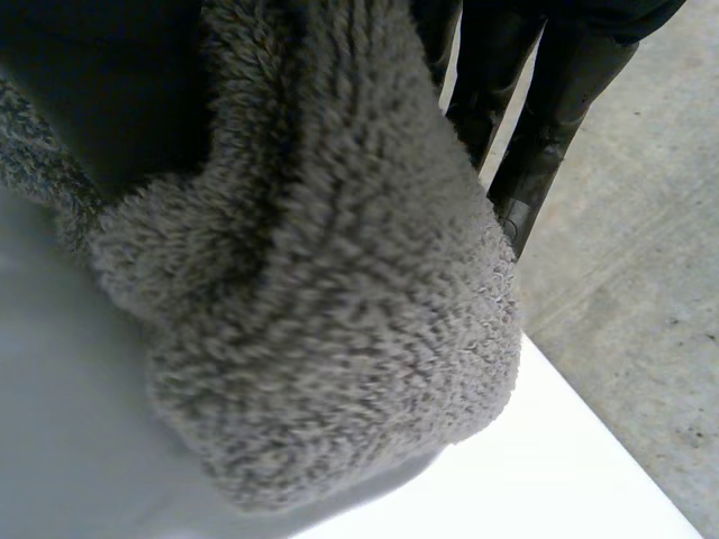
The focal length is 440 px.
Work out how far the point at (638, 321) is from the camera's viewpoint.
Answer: Estimated at 57.3 cm.
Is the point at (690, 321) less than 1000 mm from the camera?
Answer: yes
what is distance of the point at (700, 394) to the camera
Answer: The camera is 53.0 cm from the point at (700, 394).
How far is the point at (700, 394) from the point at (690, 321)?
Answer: ~8.8 cm
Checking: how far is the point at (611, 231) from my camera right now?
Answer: That's 60.5 cm.
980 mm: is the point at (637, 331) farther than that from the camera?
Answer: no
